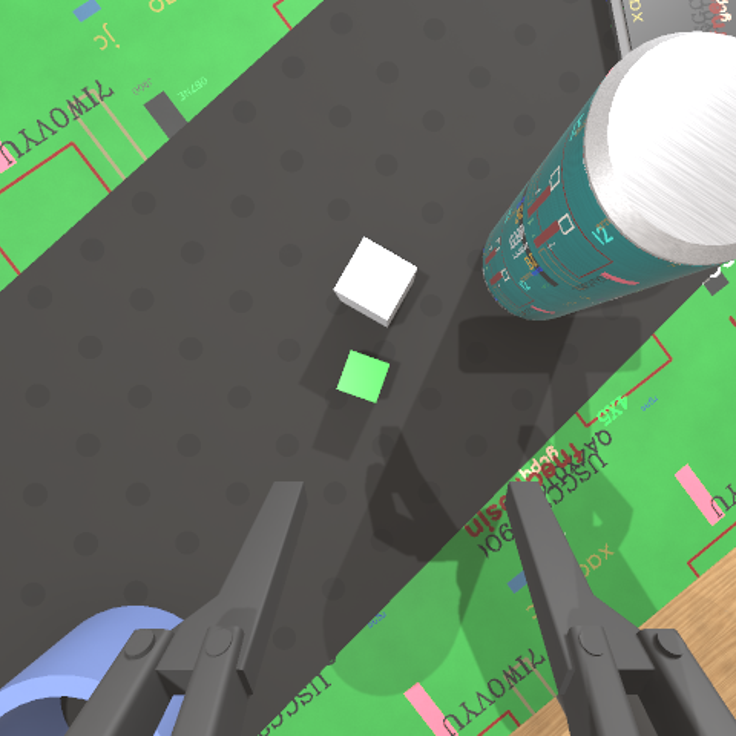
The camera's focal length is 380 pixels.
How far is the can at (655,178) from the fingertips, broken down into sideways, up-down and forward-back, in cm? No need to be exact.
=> right by 7 cm, up by 8 cm and forward by 3 cm
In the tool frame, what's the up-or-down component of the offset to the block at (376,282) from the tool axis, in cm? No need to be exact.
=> up by 4 cm
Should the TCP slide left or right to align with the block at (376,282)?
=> left
